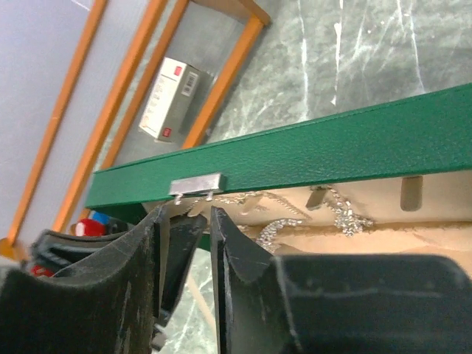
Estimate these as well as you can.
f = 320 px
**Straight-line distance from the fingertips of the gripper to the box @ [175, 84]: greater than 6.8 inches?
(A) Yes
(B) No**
A

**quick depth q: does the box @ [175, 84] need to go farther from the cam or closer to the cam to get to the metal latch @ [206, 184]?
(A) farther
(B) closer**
B

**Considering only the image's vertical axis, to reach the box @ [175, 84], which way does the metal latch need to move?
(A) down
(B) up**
B

